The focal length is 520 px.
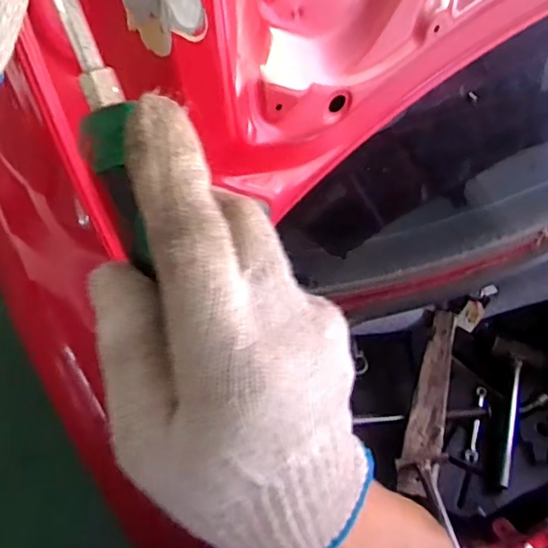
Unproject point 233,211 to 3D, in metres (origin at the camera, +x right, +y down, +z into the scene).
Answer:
(-0.015, -0.023, 0.186)

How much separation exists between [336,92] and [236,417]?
0.310 m

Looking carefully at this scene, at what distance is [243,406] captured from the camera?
153 millimetres

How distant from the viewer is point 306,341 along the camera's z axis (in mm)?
170

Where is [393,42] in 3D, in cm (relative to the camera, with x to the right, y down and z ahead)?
(9.2, -17.8, 39.9)

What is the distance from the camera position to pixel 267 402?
15.8 cm

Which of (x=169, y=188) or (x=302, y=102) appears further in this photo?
(x=302, y=102)

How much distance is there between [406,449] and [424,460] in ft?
0.134

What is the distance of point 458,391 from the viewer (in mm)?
1082

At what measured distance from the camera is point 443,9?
0.408m

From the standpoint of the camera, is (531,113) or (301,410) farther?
(531,113)

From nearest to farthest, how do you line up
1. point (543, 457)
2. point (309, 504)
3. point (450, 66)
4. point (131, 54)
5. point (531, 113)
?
1. point (309, 504)
2. point (131, 54)
3. point (450, 66)
4. point (531, 113)
5. point (543, 457)

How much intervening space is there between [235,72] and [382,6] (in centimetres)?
14.3

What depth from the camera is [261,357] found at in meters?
0.155

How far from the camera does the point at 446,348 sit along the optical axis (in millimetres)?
1039

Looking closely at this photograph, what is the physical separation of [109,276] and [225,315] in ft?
0.167

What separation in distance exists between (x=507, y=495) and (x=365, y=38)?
0.869m

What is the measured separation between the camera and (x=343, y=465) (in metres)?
0.193

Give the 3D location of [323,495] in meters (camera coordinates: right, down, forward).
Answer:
(0.018, 0.078, 0.183)

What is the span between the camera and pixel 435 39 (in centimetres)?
42.6

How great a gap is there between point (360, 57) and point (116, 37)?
0.196 metres

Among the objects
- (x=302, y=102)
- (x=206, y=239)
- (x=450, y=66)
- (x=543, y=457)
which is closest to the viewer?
(x=206, y=239)

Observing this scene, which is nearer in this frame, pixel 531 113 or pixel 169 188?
pixel 169 188
